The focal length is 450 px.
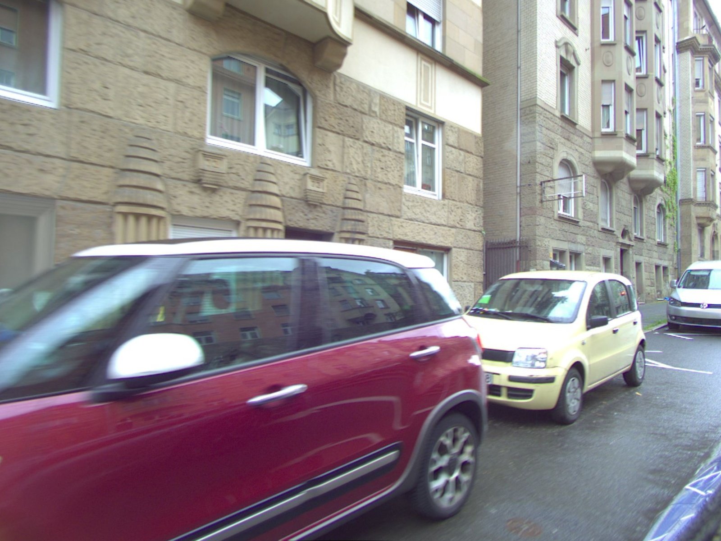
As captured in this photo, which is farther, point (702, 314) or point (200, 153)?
point (702, 314)

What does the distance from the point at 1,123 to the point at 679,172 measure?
32.5 m

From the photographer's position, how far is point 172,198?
609 cm

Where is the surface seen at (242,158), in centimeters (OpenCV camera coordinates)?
(-183, -167, 684)

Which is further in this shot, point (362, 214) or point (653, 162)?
point (653, 162)

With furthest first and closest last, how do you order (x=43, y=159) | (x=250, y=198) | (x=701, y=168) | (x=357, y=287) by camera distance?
(x=701, y=168) > (x=250, y=198) > (x=43, y=159) > (x=357, y=287)

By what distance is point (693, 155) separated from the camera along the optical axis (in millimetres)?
27039

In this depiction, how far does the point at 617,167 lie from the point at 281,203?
1520cm

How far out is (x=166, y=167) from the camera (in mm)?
6045

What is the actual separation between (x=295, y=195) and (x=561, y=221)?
1035 cm

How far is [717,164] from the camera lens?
2820 cm

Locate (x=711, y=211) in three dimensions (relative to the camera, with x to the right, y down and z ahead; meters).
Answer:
(20.86, -3.38, 27.57)

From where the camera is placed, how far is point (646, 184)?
63.6ft

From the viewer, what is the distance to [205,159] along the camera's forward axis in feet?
20.8

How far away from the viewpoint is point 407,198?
9.47m

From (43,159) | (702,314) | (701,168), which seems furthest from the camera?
(701,168)

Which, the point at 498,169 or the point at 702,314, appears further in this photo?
the point at 498,169

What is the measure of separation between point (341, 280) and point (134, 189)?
4.37m

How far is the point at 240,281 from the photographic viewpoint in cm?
199

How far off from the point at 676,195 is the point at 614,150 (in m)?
14.7

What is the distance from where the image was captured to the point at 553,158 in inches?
561

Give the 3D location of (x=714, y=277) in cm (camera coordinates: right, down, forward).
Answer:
(1016, 21, 1335)

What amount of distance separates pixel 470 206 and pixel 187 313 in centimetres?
919
